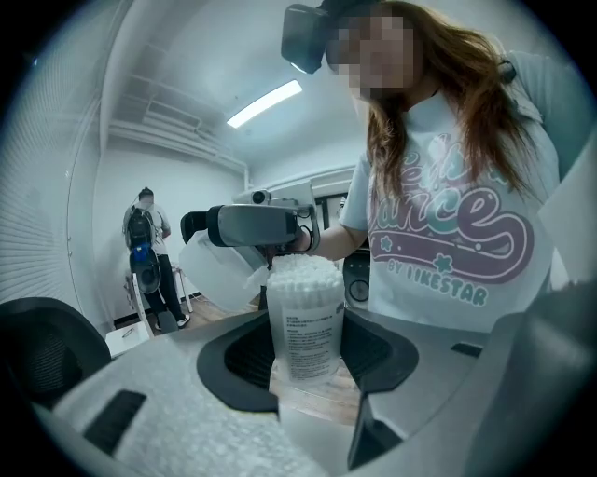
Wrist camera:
Between the spot at 263,165 and the spot at 215,200, the one closer to the camera is the spot at 215,200.
The spot at 316,174 appears at a camera distance of 2.4 metres.
The direct distance between the spot at 351,143 and the spot at 271,145 works out to 1.8 metres.
The spot at 271,145 is at a depth of 3.0 metres.
From the lens, the spot at 351,143 is about 2.3 metres away.
Seen from the camera, the spot at 335,146 lies at a depth of 2.5 metres.
